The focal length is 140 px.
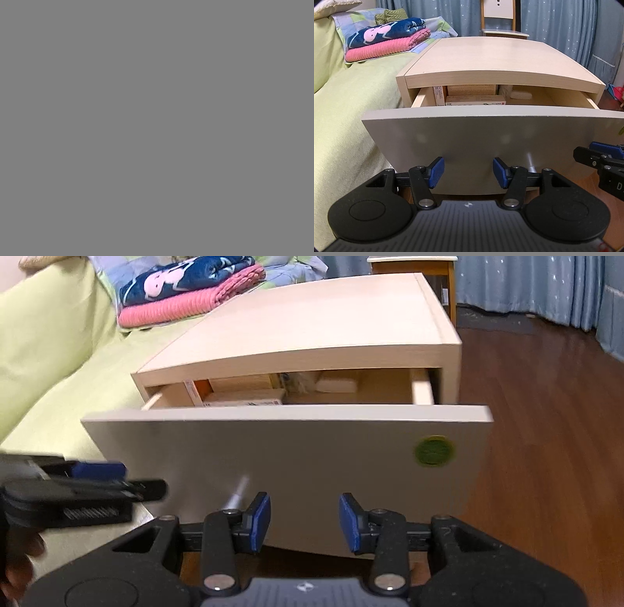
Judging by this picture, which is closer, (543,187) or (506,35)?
(543,187)

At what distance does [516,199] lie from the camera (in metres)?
0.062

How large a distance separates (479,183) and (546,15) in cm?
185.2

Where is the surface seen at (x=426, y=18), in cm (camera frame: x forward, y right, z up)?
(121.8, -46.5, 118.8)

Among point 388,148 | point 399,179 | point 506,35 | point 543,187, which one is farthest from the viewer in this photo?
point 506,35

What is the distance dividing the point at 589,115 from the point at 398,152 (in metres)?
0.208

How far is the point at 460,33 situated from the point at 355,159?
62.00 inches

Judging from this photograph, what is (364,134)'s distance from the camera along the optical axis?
29.0 centimetres

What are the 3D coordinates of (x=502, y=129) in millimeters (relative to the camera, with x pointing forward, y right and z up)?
(122, 28, -2)

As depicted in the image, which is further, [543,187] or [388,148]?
[388,148]

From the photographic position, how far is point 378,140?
5.38 inches

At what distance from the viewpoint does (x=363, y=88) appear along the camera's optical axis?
34.0 centimetres

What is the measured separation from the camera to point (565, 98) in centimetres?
29.6

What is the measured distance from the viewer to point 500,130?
0.122 metres

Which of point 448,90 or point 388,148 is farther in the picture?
point 448,90

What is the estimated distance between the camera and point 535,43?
1.263 ft

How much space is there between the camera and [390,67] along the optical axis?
0.463 metres

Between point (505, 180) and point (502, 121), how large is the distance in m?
0.046

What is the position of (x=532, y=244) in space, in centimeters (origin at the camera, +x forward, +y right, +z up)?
(3.5, 2.2, -4.1)

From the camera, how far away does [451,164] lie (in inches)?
6.26

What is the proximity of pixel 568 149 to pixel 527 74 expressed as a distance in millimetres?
122

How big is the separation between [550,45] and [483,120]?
190.3 cm

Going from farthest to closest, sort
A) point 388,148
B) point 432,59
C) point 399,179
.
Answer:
1. point 432,59
2. point 388,148
3. point 399,179
